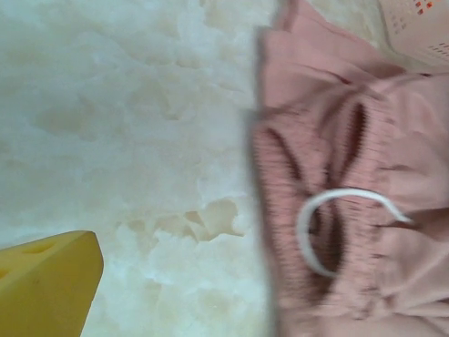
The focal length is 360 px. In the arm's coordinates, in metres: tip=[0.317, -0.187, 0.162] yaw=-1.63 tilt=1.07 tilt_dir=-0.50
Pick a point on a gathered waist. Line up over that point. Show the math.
Gathered waist: at (355, 173)
Where the gripper would land: (114, 274)
Gap right in the image ~ 0.136 m
Gap up in the image ~ 0.072 m
Image right, in the arm's axes = (cos(yaw), sin(yaw)) = (cos(-1.63), sin(-1.63)) = (-0.059, -0.998)
Image up, in the arm's axes = (-sin(yaw), cos(yaw)) = (0.998, -0.059)
Move = gap right * image right + gap up * image up = 0.136 * (-0.059, -0.998) + 0.072 * (0.998, -0.059) = (0.064, -0.140) m
Target = tip + move = (0.317, -0.187) + (0.064, -0.140) = (0.381, -0.327) m
Length of the move = sqrt(0.064**2 + (-0.140)**2) = 0.154 m
Lined up before the move (within 0.02 m)? 0.154 >= 0.02, so no
